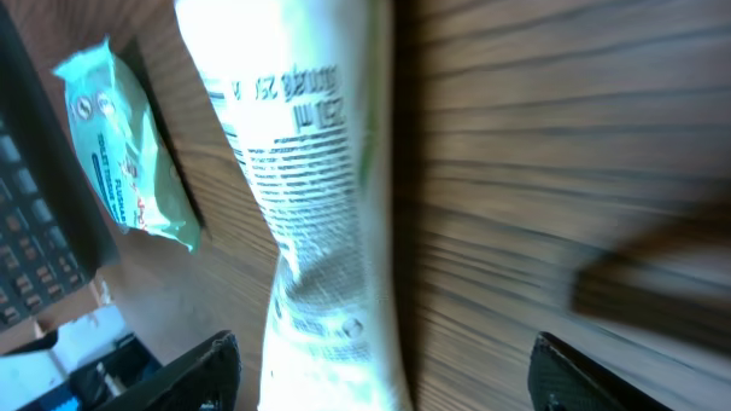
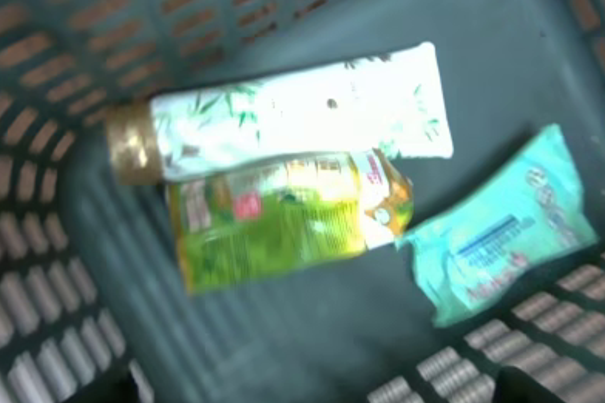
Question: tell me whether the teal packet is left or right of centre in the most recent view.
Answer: right

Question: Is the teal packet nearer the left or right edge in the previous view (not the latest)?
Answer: left

